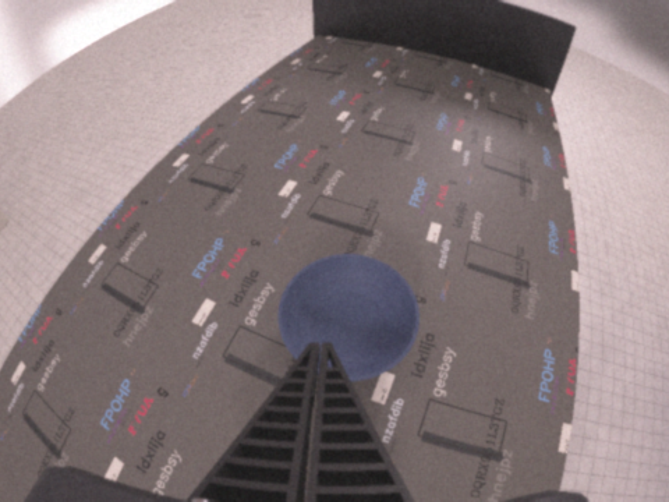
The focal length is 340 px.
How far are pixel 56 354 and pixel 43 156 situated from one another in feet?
6.810

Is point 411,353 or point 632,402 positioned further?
point 632,402

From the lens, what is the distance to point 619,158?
146.4cm

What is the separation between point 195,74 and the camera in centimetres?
195.2

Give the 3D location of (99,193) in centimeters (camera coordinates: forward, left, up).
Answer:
(128.6, 106.0, 25.9)

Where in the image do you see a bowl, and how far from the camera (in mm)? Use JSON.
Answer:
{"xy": [350, 313], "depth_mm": 293}

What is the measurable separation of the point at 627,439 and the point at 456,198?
1.011 meters

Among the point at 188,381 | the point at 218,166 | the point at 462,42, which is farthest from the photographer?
the point at 462,42

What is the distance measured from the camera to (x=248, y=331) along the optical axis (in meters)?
0.287

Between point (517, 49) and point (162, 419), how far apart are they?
2.733ft

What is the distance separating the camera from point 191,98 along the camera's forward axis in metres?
1.740

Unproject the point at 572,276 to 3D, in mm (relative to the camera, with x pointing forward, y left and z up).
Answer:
(314, -260, -28)

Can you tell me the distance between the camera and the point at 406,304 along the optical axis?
276 mm

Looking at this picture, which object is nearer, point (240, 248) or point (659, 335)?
point (240, 248)

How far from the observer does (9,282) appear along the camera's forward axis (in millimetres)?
1001

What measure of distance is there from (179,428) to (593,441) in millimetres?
1046

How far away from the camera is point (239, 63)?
6.607 feet

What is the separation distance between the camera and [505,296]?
0.303 metres
